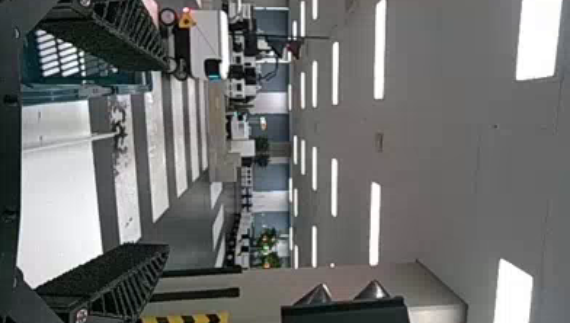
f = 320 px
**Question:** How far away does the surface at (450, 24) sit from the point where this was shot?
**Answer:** ~2.6 meters.

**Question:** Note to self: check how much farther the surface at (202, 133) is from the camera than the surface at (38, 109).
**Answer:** ~5.4 meters.

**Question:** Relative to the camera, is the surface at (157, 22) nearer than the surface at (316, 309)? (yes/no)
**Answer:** No.

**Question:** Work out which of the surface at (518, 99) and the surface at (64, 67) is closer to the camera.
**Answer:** The surface at (64, 67).

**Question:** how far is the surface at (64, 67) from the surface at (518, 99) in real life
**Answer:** ~2.4 meters.

